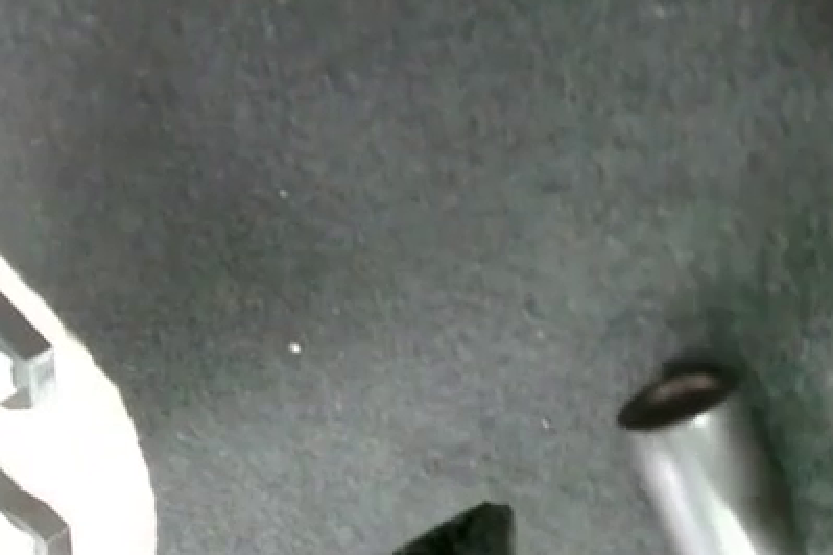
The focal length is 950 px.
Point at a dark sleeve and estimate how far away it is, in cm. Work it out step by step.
Pixel: (710, 497)
Opposite edges: (661, 519), (782, 468)
Apparent size = sqrt((782 - 661)**2 + (519 - 468)**2) = 131 px
True size ~ 2.2 cm
Depth = focal length * true size / apparent size = 950 * 2.2 / 131 = 16.0 cm
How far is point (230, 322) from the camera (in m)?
0.17
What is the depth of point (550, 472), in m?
0.17
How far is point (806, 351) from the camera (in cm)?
14.4
